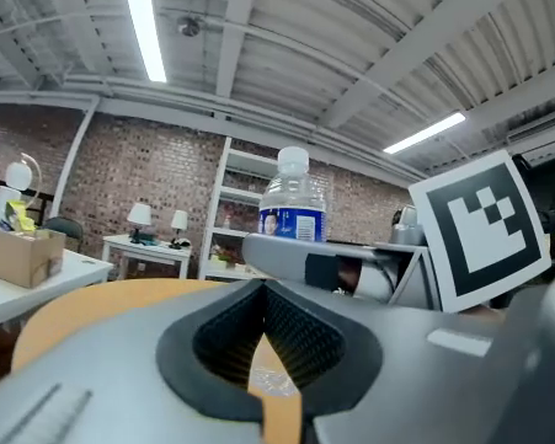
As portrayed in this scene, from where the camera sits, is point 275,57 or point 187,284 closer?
point 187,284

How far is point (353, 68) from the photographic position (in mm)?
1608

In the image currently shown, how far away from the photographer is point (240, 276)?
71.27 inches

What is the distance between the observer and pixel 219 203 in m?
2.343

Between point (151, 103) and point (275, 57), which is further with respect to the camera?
point (151, 103)

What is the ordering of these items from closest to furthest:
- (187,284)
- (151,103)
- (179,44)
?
(187,284) → (179,44) → (151,103)

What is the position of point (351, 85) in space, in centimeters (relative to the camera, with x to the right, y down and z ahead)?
(98.1, -166.9, 187.2)

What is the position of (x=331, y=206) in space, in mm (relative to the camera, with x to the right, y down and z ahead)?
(882, -245, 2975)

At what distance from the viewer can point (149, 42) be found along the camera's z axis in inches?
32.69

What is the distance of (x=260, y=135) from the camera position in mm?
2574

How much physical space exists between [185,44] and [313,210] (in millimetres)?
2509

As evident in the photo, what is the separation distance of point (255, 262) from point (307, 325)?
0.069m

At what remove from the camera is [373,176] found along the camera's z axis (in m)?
3.382

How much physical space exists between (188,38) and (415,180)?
4.891 metres

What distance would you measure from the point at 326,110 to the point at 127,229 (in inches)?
126.71

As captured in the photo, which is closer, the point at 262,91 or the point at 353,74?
the point at 353,74

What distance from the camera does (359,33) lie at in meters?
1.157

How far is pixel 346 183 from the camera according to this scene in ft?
10.225

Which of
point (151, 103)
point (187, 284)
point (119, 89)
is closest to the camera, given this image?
point (187, 284)

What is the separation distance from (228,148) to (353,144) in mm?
1904

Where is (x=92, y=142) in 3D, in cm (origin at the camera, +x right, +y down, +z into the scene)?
(-255.1, -100.0, 167.6)

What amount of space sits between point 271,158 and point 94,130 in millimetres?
2697

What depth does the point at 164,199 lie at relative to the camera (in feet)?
6.898
